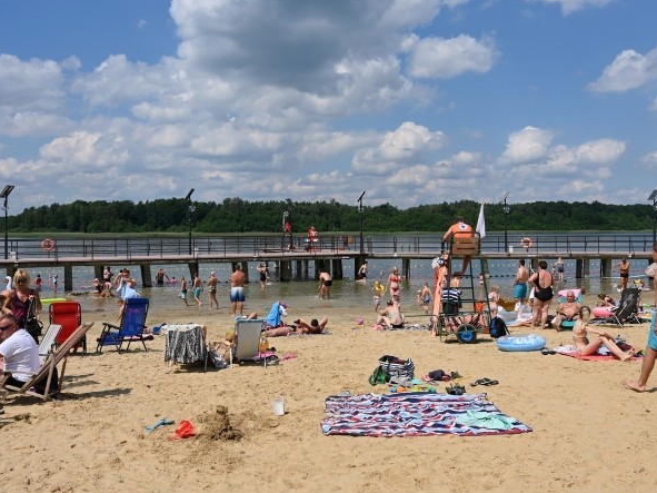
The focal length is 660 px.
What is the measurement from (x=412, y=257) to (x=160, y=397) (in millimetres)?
27020

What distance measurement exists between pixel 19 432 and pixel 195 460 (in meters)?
1.84

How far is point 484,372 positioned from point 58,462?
16.5 feet

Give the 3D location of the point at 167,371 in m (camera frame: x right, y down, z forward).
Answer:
(-2.09, 1.62, 8.63)

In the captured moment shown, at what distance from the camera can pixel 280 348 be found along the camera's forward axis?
10598 millimetres

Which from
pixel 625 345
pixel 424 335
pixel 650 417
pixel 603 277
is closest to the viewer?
pixel 650 417

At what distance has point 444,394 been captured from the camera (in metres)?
7.01

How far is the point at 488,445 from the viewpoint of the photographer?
5.27m

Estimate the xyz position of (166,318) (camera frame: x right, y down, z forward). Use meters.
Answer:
(-4.26, 1.90, 17.42)

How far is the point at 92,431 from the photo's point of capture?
5.85 m

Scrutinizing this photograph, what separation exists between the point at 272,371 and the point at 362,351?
6.40 ft

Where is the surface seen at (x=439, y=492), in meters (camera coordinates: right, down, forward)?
(0.73, 1.62, 4.39)

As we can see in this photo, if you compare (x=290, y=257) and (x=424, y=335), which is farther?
(x=290, y=257)

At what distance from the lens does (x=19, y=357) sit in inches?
265

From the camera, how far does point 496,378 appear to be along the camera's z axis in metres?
7.74

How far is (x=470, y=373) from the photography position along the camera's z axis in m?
8.12

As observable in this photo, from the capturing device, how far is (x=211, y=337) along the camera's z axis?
1240 cm

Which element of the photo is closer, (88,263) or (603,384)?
(603,384)

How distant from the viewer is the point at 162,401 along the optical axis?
6.96 m

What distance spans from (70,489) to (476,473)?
2.80m

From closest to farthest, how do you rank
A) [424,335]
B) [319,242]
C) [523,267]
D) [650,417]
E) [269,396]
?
[650,417] < [269,396] < [424,335] < [523,267] < [319,242]

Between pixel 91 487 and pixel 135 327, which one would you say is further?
pixel 135 327

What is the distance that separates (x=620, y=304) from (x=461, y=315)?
3.67 meters
